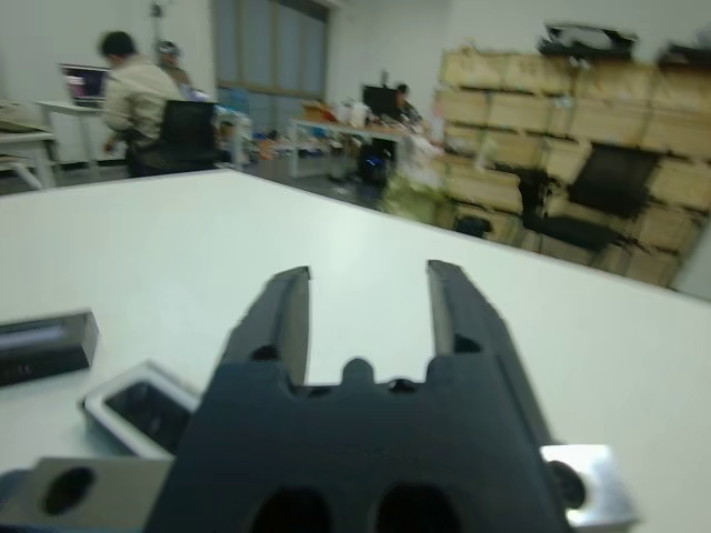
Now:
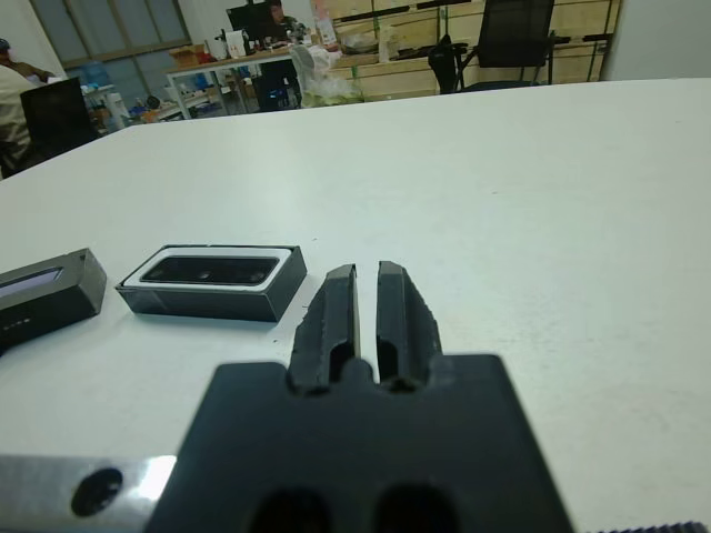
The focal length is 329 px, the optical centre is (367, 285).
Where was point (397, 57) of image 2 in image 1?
[492, 168]
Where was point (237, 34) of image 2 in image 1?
[363, 108]
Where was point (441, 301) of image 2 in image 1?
out of view
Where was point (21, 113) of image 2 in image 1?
[161, 114]
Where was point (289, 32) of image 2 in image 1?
[405, 117]
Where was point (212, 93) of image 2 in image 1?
[325, 144]
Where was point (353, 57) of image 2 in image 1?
[452, 156]
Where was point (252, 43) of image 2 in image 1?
[372, 117]
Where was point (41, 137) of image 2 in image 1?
[167, 139]
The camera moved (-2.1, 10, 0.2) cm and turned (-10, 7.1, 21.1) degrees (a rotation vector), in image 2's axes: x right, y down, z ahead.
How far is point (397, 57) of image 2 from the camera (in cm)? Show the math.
Match in image 1: (492, 168)
Lens distortion: small
Corrected for the turn = (492, 168) rotated by (10, -7.1, -21.1) degrees = (394, 71)
Shift in y = 71 - 57 = 14 px
Pixels from centre = 71 - 285 = -214 px
Depth = (focal length * move down - pixels from centre * move ahead) / shift = (329 * 10 - (-214) * 0.2) / 14 = (3290 - (-42.8)) / 14 = 3332.8 / 14 = 238.1 cm
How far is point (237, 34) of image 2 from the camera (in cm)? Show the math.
Match in image 1: (363, 108)
Lens distortion: small
Corrected for the turn = (363, 108) rotated by (10, -7.1, -21.1) degrees = (235, 45)
Shift in y = 45 - 34 = 11 px
Pixels from centre = 45 - 285 = -240 px
Depth = (focal length * move down - pixels from centre * move ahead) / shift = (329 * 10 - (-240) * 0.2) / 11 = (3290 - (-48)) / 11 = 3338 / 11 = 303.5 cm
